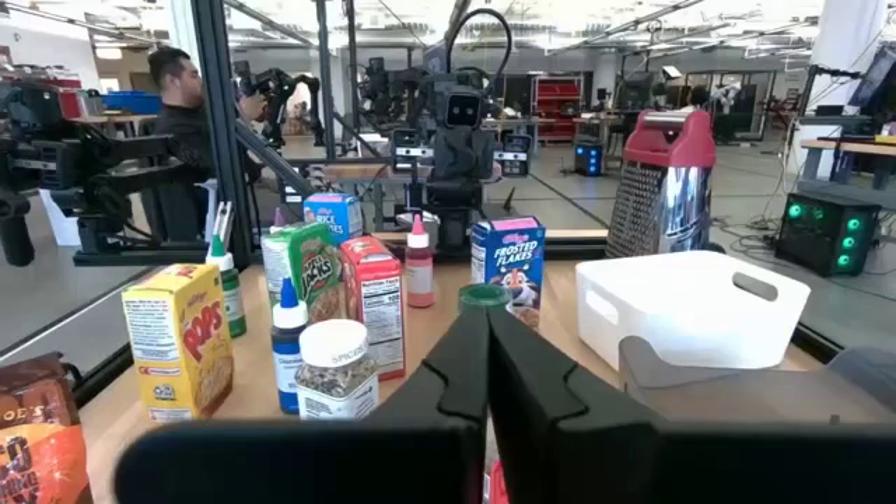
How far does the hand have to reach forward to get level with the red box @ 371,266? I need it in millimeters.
About 276 millimeters
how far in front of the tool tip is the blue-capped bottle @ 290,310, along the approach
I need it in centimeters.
About 23.4 centimeters
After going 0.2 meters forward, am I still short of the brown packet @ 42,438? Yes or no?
No
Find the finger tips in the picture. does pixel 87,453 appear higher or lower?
Lower
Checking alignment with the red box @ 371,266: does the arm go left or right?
Left
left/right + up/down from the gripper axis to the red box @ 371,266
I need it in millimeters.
Left: 77 millimeters, then down: 100 millimeters
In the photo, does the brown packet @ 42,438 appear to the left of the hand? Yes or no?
Yes
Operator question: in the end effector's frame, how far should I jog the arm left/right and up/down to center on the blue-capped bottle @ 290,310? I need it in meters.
Left: 0.138 meters, then down: 0.121 meters
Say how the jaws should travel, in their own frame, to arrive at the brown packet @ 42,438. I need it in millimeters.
Left: 234 millimeters, then down: 130 millimeters, then forward: 101 millimeters
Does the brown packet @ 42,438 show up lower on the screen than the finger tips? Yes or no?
Yes
